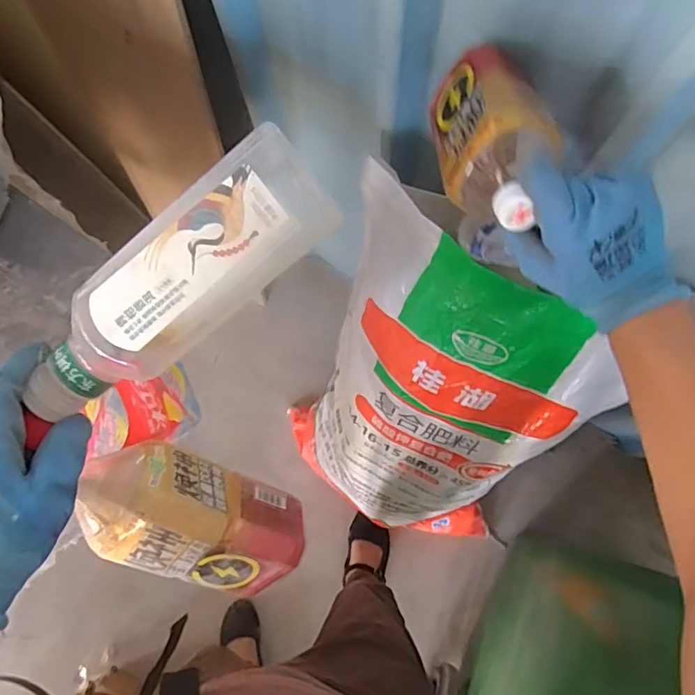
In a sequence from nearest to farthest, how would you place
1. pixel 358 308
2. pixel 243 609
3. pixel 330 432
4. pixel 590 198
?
1. pixel 590 198
2. pixel 358 308
3. pixel 330 432
4. pixel 243 609

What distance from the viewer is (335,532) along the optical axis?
1.32m

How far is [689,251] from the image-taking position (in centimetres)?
62.1

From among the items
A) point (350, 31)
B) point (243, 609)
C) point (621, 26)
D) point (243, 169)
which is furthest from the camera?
point (243, 609)

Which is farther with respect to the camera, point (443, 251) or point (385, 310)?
point (385, 310)

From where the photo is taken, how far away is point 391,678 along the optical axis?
60.1 cm

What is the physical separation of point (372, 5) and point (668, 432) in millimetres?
505

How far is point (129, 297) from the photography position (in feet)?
1.08

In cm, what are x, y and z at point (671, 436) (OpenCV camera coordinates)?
(21.6, 5.9, 35.8)

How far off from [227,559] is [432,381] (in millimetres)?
394

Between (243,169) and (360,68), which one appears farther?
(360,68)

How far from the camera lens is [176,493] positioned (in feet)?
1.29

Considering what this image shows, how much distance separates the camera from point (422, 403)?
0.78 metres

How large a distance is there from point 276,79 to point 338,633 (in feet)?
2.59

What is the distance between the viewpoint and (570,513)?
1.28 metres

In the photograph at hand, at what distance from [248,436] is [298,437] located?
0.17 meters

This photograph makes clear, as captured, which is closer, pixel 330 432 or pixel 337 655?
pixel 337 655

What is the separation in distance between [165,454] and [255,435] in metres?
1.05

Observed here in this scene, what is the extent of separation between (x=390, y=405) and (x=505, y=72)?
496 millimetres

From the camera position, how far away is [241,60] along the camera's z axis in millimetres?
780

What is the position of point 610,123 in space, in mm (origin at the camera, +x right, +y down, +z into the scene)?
(242, -206, 493)

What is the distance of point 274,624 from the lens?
4.182 ft

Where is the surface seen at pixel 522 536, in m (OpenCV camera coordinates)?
(0.433, 0.468, 1.331)
